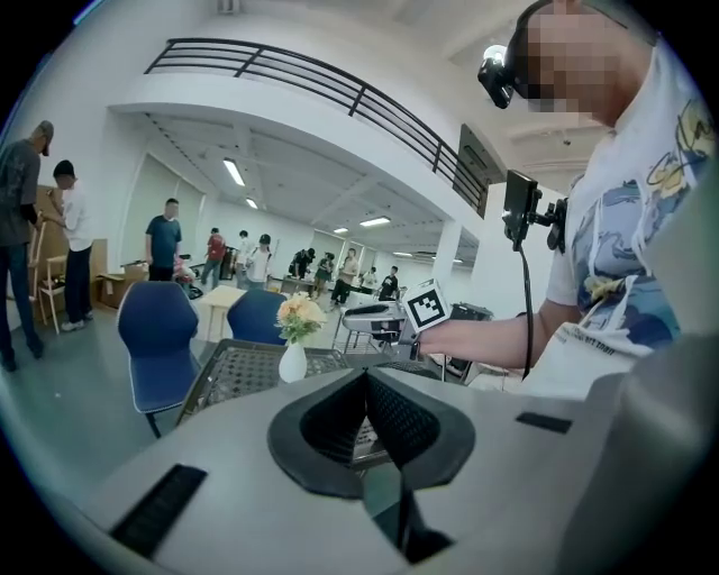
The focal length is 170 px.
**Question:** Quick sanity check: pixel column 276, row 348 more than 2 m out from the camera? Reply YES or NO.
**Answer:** NO.

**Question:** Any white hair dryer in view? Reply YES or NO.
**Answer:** NO.

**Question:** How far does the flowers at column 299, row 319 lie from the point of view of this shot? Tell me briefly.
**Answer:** Roughly 0.55 m.

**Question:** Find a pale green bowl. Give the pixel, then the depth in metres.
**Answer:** No pale green bowl in view, so I can't say.

